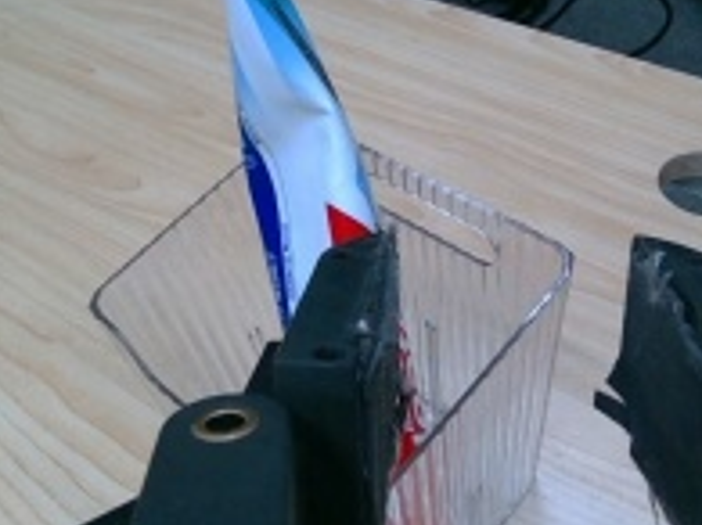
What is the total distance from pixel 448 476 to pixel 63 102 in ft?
1.290

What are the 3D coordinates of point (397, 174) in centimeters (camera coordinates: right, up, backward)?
(1.5, 2.7, -24.0)

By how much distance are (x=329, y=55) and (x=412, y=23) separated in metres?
0.062

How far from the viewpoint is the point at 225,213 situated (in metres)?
0.254

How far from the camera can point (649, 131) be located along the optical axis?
408mm

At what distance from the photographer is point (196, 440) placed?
71mm

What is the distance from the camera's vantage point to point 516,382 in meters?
0.207

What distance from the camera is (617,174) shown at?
0.388 meters

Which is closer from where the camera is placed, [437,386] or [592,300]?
[437,386]

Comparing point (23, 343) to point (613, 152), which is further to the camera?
point (613, 152)

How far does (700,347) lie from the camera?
79mm

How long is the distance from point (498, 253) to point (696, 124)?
24.4 cm

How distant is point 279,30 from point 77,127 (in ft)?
0.989

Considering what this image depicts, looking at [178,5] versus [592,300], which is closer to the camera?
[592,300]

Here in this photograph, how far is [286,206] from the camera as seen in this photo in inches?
9.01

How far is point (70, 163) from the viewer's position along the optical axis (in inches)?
18.07

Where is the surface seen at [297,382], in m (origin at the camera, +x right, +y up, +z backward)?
(-0.005, -0.012, -0.076)
